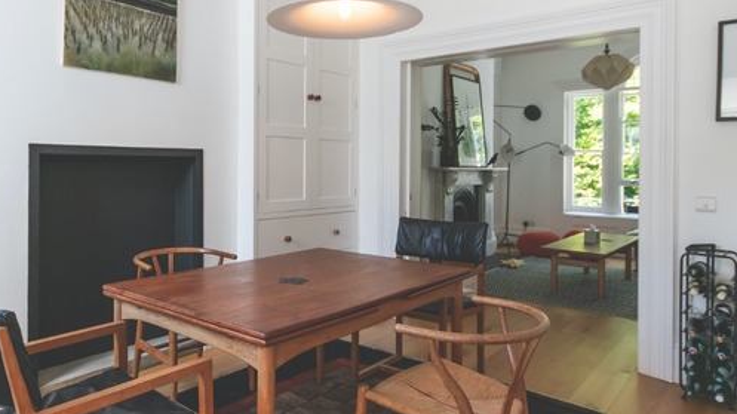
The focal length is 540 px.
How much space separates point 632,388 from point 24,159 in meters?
3.51

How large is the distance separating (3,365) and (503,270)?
587 centimetres

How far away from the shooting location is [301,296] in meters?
2.03

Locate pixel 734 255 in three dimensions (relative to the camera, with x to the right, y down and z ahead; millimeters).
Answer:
(1915, 260, 3144)

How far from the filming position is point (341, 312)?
1.84m

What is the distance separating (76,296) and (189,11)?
6.32 ft

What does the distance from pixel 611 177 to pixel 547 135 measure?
3.49 feet

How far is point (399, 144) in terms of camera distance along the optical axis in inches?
176

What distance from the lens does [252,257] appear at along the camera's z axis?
3.68 m

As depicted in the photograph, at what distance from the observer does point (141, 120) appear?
3.10 metres

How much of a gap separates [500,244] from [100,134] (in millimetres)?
6678

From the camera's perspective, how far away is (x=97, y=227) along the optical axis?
3.06m

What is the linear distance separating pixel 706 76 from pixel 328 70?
2431 mm

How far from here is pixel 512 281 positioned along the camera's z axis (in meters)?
5.97

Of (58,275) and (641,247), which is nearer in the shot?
(58,275)

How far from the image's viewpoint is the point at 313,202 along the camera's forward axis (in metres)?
4.19

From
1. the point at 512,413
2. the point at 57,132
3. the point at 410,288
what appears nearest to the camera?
the point at 512,413

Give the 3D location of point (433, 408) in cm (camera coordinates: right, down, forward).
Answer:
(20, 66, 181)

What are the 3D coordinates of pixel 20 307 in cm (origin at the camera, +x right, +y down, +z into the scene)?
(-179, 52, 256)

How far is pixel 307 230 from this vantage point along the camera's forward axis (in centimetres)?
416

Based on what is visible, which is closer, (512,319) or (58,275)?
(58,275)

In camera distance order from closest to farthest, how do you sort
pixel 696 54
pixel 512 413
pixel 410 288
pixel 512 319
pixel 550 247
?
pixel 512 413 < pixel 410 288 < pixel 696 54 < pixel 512 319 < pixel 550 247

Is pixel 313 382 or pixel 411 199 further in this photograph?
pixel 411 199
